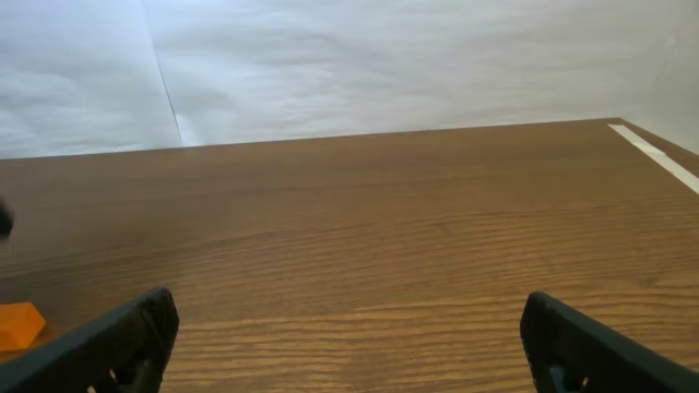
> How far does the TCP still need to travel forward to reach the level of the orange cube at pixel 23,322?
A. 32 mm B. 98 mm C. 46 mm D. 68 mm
B
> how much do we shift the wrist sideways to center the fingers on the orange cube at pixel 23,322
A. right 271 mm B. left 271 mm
B
